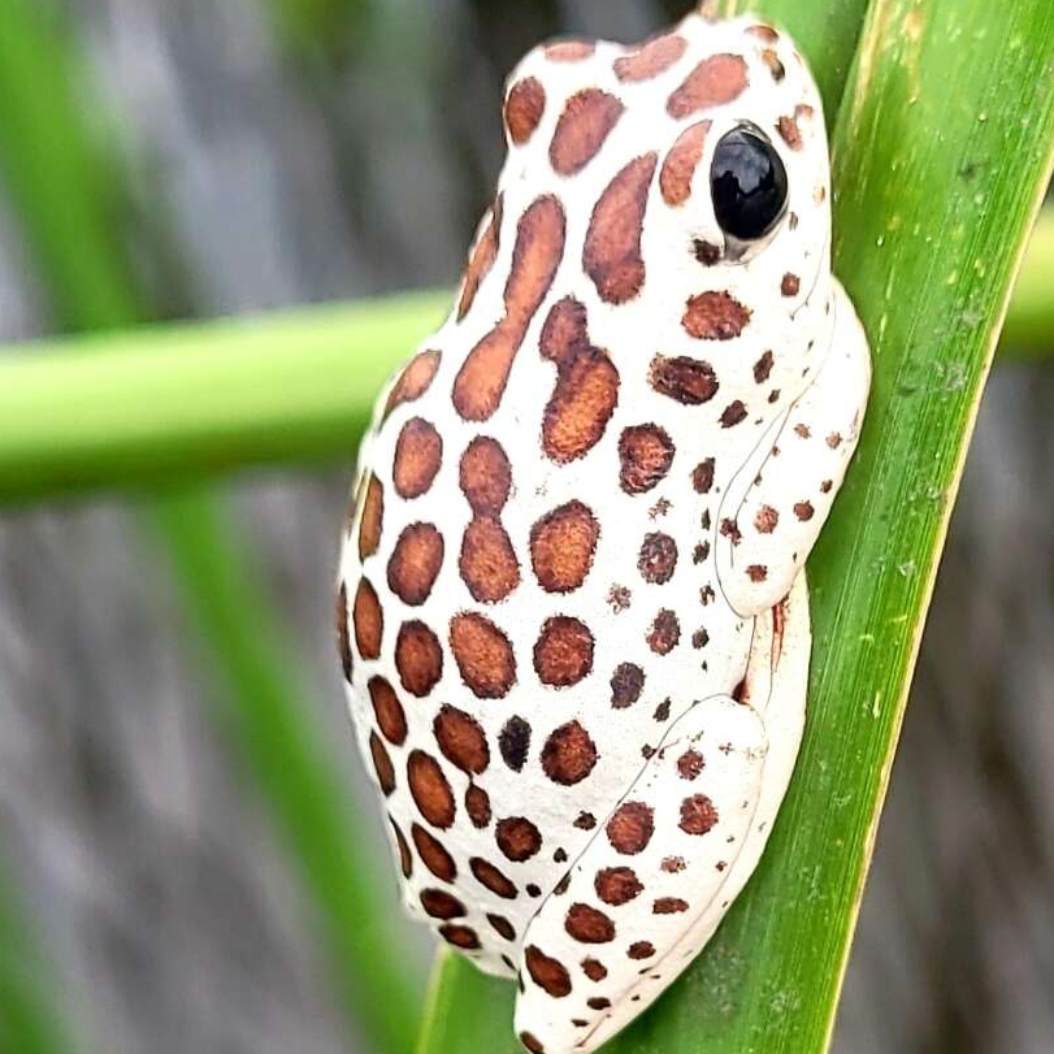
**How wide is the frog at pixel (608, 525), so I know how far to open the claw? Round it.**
around 0.01 meters

